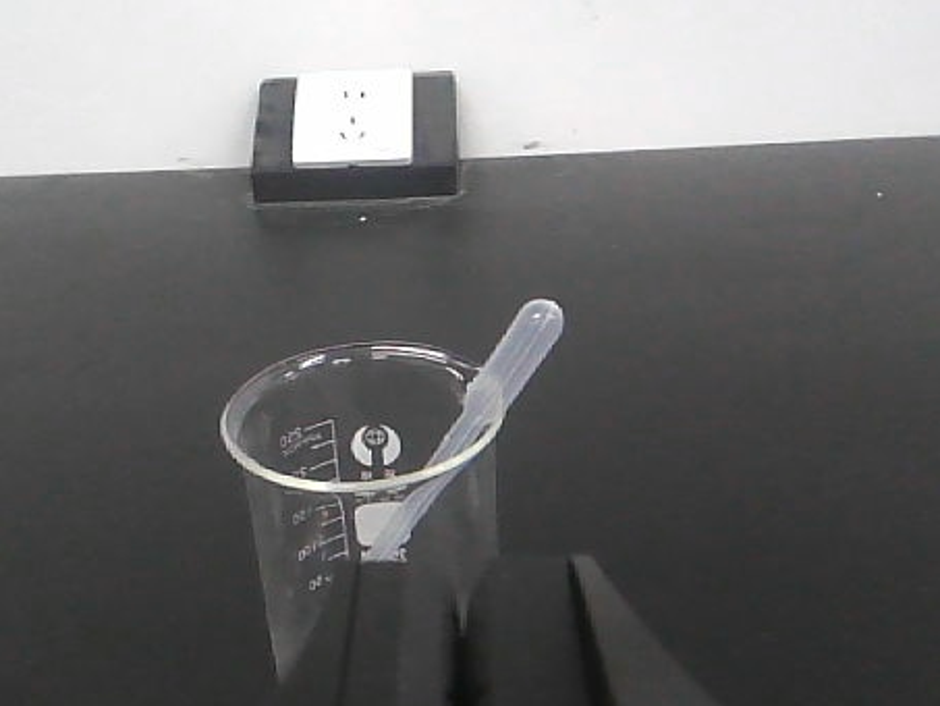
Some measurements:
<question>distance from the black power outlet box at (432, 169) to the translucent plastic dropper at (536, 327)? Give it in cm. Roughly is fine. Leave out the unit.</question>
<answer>50</answer>
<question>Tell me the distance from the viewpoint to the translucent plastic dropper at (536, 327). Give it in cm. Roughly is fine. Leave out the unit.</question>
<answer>25</answer>
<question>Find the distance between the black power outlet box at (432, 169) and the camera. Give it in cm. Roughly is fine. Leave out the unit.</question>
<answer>73</answer>
